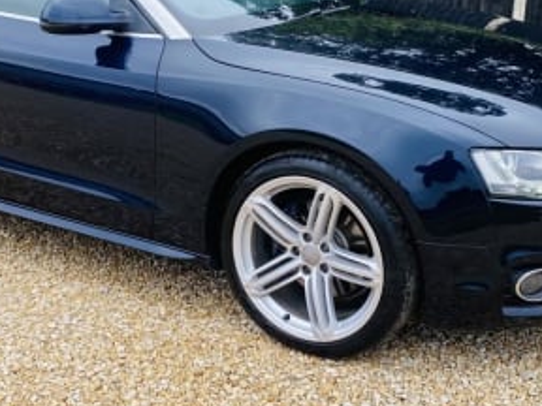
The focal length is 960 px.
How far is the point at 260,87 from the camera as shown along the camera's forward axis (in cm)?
326

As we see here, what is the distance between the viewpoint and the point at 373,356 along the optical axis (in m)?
3.35

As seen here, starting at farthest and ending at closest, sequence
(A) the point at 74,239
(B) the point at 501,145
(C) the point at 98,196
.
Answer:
(A) the point at 74,239
(C) the point at 98,196
(B) the point at 501,145

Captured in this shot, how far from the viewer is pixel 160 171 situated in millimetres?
3482

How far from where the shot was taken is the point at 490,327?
3161 millimetres

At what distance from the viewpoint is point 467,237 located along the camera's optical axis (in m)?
3.02

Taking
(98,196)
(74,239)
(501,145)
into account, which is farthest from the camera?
(74,239)

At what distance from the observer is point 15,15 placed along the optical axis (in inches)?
149

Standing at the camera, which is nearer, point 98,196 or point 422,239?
point 422,239

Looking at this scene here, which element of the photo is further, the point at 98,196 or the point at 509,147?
the point at 98,196

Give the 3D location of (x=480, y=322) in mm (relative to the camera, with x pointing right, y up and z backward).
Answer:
(671, -382, -3143)

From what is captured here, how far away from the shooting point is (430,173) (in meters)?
3.01

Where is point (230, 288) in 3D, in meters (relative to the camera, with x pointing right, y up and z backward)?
(-0.16, -0.33, -3.75)

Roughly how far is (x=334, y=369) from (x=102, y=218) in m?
1.08

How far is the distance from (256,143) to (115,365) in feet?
2.96

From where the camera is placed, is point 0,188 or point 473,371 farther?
point 0,188

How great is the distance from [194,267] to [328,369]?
40.8 inches

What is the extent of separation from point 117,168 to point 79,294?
571 millimetres

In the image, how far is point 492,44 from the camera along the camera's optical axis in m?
3.70

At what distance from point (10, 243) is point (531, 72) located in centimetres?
235

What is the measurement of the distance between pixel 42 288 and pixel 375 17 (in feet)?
5.74

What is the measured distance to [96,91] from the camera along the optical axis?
11.6ft

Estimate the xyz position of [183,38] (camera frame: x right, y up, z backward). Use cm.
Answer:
(-32, 60, -345)
